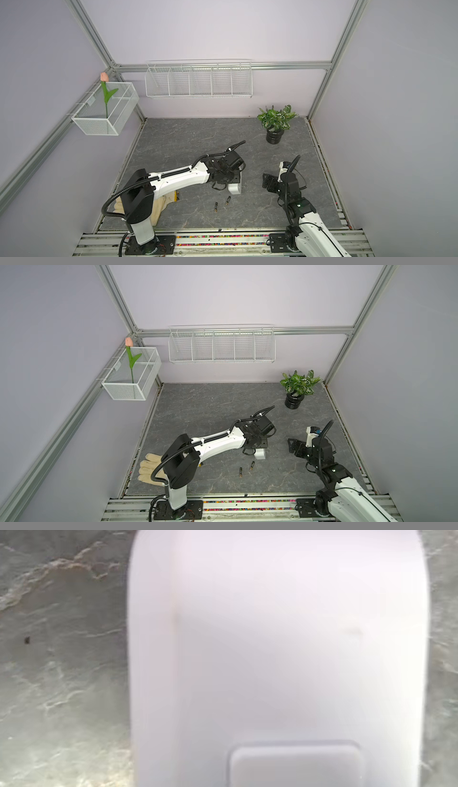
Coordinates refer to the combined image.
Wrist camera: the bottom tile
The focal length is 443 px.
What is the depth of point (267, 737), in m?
0.058
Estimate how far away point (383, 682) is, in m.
0.058
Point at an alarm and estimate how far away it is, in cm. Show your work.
Location: (276, 650)
Edge pixels: (132, 749), (421, 749)
Apparent span = 421 - 132 = 289 px
Real span ≈ 3.9 cm
Depth = focal length × real span / apparent span = 443 × 3.9 / 289 = 6.0 cm
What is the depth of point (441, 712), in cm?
20.4
